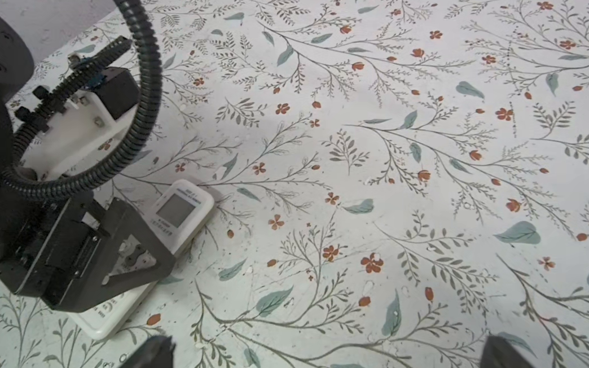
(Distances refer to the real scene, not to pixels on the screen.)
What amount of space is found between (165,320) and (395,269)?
0.187 m

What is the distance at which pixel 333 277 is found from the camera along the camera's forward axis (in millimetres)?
313

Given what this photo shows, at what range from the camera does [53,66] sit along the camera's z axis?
0.567 metres

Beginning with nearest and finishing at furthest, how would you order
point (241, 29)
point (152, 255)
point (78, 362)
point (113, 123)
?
point (113, 123) → point (152, 255) → point (78, 362) → point (241, 29)

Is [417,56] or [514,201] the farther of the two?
[417,56]

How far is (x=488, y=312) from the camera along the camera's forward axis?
0.274m

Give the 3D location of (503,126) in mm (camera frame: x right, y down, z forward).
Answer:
(208, -53, 355)

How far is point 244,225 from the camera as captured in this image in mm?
357

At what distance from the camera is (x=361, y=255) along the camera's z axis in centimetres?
31.7

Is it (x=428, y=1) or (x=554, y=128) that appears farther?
(x=428, y=1)

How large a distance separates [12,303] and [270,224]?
23.1cm

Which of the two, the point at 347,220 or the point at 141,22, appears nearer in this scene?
the point at 141,22

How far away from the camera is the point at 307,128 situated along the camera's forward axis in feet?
1.327

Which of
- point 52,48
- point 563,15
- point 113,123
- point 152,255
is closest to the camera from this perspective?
point 113,123

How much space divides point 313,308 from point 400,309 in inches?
2.60

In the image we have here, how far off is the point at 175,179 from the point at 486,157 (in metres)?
0.308

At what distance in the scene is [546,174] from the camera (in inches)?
12.57

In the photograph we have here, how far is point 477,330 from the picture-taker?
0.270 meters

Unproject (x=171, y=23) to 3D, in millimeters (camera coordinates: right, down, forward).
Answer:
(-185, -230, 574)

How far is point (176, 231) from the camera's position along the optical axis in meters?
0.350

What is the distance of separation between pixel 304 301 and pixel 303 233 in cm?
5.5

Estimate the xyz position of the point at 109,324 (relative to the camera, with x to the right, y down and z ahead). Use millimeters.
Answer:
(-140, 99, 318)

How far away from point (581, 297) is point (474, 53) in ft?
0.873
